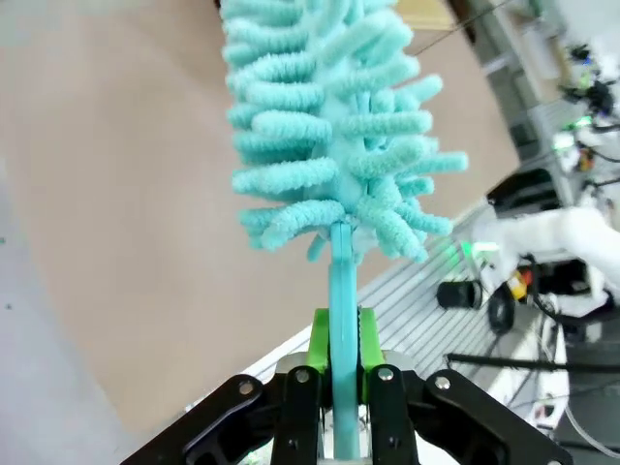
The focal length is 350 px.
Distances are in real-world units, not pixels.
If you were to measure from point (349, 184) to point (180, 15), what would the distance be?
555mm

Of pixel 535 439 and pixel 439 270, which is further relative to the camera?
pixel 439 270

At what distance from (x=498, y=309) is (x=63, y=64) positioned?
1.291 m

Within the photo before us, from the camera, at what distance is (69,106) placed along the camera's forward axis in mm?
382

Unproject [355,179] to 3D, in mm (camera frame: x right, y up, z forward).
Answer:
(15, 20, 119)

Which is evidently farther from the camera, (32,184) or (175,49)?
(175,49)

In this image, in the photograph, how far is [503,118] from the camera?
0.957 metres

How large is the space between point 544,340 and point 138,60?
139.4 cm

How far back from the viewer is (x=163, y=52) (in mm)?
459

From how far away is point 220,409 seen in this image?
0.088 m

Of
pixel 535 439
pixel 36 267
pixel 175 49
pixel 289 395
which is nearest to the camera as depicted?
pixel 535 439

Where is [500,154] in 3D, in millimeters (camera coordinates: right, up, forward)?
(564, 246, 911)

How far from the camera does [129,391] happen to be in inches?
15.48

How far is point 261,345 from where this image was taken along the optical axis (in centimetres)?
49.7

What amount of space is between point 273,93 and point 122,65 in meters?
0.461

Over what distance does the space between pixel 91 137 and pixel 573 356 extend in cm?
391.0

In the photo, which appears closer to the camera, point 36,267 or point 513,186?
point 36,267

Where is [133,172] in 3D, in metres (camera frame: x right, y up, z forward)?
(-0.242, 0.088, 0.429)

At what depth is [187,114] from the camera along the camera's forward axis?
18.68 inches

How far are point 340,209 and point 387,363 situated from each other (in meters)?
0.054

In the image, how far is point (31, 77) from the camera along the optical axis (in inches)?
13.75

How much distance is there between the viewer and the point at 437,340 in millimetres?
881

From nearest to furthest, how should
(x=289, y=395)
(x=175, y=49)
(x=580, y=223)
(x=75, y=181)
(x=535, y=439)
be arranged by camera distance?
(x=535, y=439) < (x=289, y=395) < (x=75, y=181) < (x=175, y=49) < (x=580, y=223)
